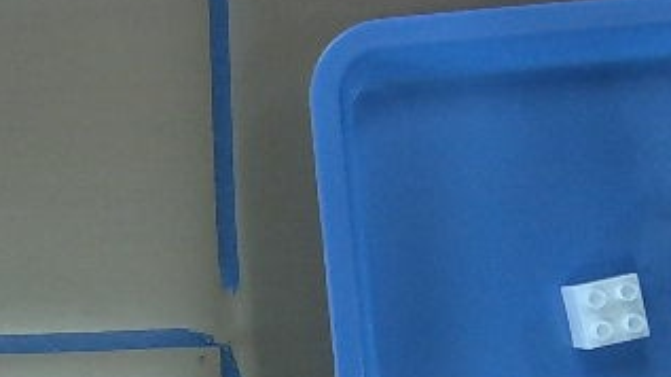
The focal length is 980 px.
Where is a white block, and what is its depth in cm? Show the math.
Position in the image: (608, 312)
Edges: (567, 320), (642, 304)
Span in the image = sqrt((642 - 567)**2 + (320 - 304)**2) = 77 px
Actual span ~ 3.6 cm
Distance from the camera = focal length * actual span / span in the image = 980 * 3.6 / 77 = 45.8 cm
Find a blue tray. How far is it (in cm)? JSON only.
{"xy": [515, 153], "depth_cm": 50.7}
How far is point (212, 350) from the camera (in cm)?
51.0
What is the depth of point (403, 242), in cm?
50.8
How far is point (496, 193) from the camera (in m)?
0.507
